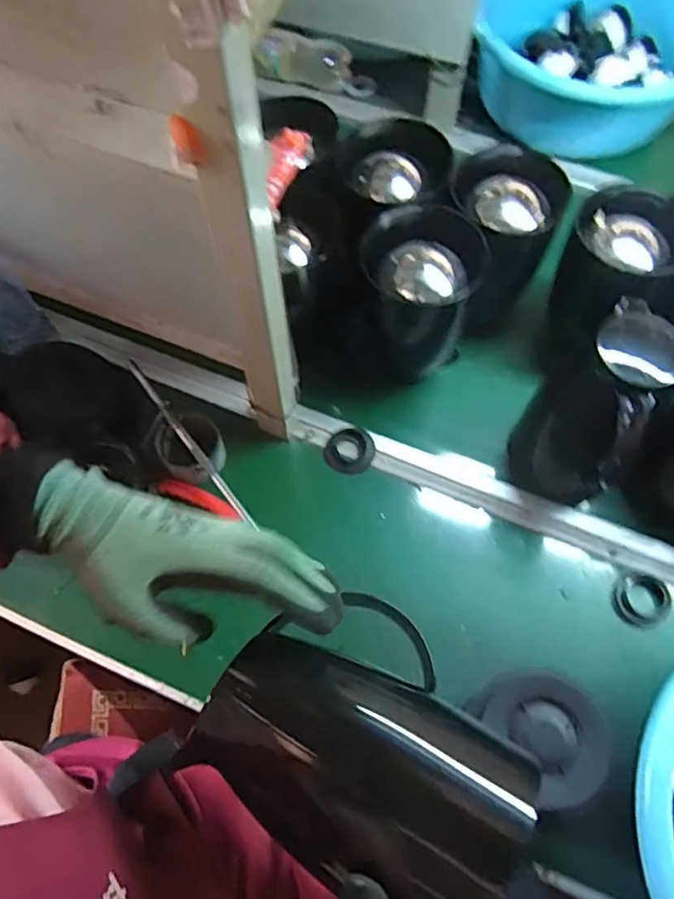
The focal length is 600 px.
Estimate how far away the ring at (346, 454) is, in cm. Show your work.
Opposite edges: (322, 451), (376, 451)
True size ~ 6.7 cm
Size in the image = 376 - 322 = 54 px
Distance = focal length * true size / size in the image = 600 * 6.7 / 54 = 74.4 cm
